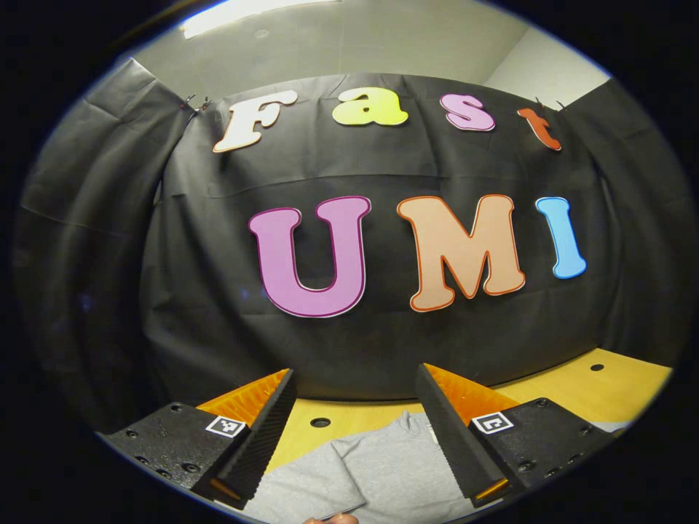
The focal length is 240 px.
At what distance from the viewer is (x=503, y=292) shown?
501mm

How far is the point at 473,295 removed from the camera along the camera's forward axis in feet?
1.706

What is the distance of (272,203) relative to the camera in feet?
1.974

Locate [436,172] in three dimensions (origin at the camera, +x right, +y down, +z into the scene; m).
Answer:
(0.239, -0.282, 0.572)

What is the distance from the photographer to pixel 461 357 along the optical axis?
520mm

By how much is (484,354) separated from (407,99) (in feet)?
3.233

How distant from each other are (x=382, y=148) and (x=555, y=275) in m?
0.652

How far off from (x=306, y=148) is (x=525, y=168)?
2.296ft

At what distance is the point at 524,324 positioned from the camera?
0.479 metres

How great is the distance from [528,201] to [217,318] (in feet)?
3.236

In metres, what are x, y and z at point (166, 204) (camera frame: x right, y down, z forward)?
(-0.614, -0.222, 0.580)

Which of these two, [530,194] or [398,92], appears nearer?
[530,194]

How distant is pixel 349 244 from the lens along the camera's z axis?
54.2 centimetres

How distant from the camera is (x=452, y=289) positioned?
1.718 feet

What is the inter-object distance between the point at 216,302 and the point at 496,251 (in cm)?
78.0

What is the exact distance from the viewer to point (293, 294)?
1.837ft

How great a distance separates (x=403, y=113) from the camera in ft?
2.061

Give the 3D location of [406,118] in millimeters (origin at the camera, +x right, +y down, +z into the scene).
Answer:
(186, -542, 623)

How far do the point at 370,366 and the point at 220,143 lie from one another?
95.4 centimetres
